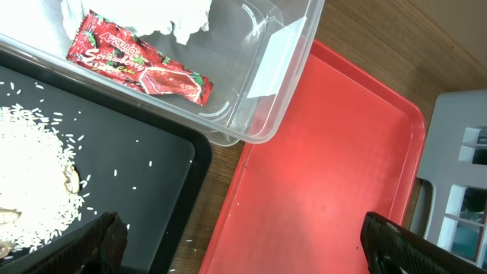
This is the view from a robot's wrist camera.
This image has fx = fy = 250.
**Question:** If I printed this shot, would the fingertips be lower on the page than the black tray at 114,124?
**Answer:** yes

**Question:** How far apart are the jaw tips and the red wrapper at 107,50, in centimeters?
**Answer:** 22.5

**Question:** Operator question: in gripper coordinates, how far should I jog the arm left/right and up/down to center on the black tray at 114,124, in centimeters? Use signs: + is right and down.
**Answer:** [-13.0, 2.5]

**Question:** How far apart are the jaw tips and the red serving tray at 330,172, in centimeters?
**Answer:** 28.5

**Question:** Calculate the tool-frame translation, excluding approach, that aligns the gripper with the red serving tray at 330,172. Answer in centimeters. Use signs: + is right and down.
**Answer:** [12.4, 12.7]

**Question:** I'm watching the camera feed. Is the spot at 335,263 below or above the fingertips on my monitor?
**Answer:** below

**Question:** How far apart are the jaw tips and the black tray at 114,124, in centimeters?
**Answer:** 20.6

